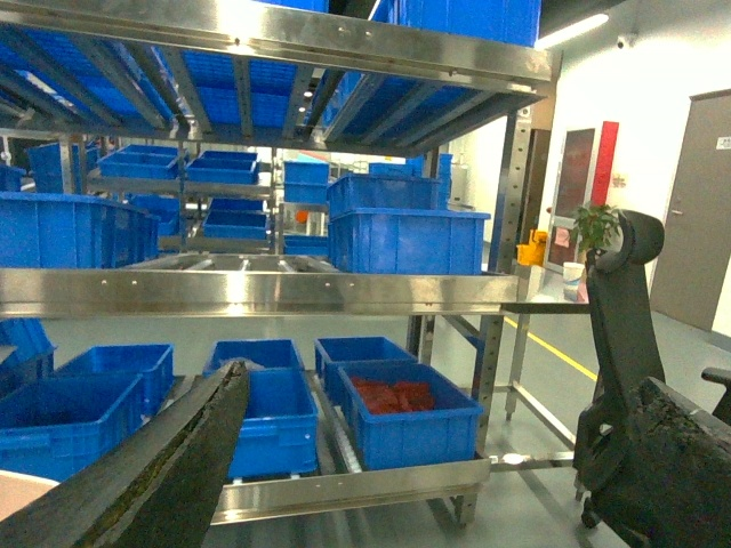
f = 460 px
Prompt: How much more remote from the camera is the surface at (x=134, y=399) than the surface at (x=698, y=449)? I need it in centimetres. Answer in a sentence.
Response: Subtracting the depth of the surface at (x=698, y=449) from that of the surface at (x=134, y=399) gives 125.4 cm.

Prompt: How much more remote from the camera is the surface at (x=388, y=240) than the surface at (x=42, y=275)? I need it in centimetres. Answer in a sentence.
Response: Subtracting the depth of the surface at (x=42, y=275) from that of the surface at (x=388, y=240) gives 24.3 cm.

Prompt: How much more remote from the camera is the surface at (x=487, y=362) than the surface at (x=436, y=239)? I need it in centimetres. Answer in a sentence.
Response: Subtracting the depth of the surface at (x=436, y=239) from that of the surface at (x=487, y=362) gives 22.9 cm.

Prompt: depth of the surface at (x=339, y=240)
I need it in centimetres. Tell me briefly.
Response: The surface at (x=339, y=240) sits 129.1 cm from the camera.

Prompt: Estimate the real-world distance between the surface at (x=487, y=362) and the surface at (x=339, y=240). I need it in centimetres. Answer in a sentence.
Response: The direct distance between the surface at (x=487, y=362) and the surface at (x=339, y=240) works out to 58.8 cm.

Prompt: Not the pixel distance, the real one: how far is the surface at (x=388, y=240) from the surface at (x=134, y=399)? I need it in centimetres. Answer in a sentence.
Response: From the surface at (x=388, y=240) to the surface at (x=134, y=399) it is 88.9 cm.

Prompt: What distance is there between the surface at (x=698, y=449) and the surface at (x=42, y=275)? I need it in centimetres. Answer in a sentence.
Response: The estimated distance from the surface at (x=42, y=275) to the surface at (x=698, y=449) is 108.0 cm.

